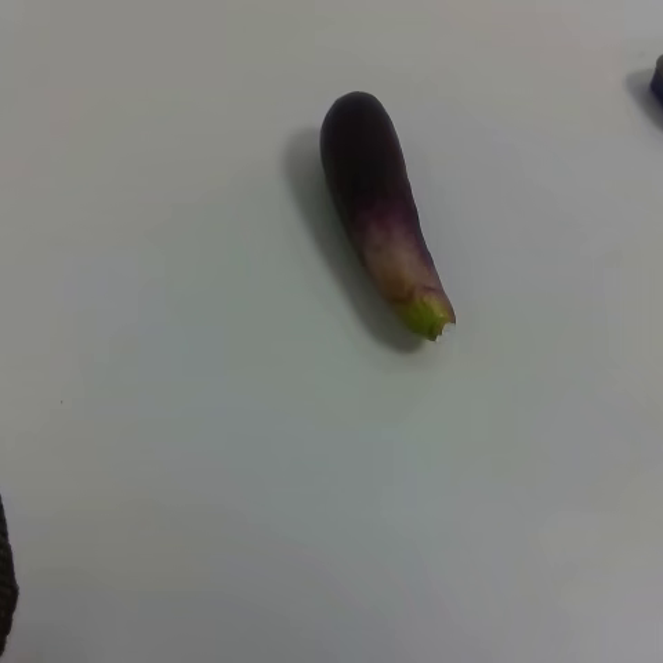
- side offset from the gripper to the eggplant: right by 31 millimetres
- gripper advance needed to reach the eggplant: 307 millimetres
